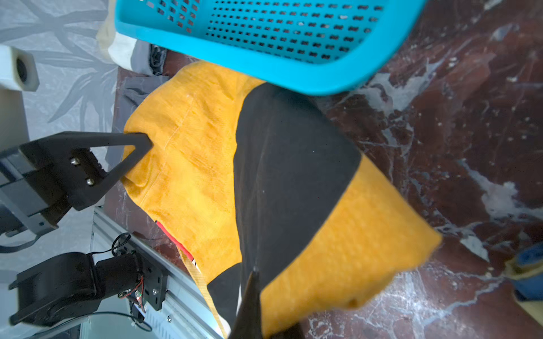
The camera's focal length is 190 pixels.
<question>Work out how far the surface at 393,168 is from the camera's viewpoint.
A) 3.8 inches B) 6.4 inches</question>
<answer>B) 6.4 inches</answer>
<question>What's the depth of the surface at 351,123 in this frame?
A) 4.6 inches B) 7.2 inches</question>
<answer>B) 7.2 inches</answer>
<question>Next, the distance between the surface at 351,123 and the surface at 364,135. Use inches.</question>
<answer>0.6 inches</answer>
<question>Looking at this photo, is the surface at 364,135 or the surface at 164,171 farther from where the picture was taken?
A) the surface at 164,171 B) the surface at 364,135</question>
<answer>A) the surface at 164,171</answer>
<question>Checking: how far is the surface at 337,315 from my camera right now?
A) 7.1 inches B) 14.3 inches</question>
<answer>A) 7.1 inches</answer>
